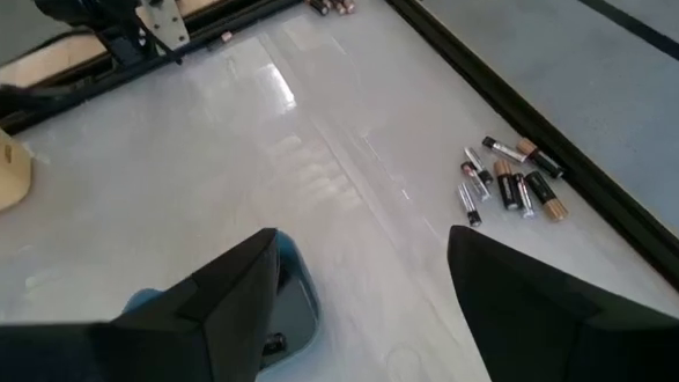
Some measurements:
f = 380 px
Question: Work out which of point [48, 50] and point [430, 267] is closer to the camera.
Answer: point [430, 267]

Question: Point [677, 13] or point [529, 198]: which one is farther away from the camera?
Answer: Point [677, 13] is the more distant one.

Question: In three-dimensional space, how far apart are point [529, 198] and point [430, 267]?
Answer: Somewhere around 0.11m.

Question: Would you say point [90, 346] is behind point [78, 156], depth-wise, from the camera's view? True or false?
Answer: false

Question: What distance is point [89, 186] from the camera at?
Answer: Looks like 0.45m.

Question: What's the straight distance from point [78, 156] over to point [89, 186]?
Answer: 0.06m or so.

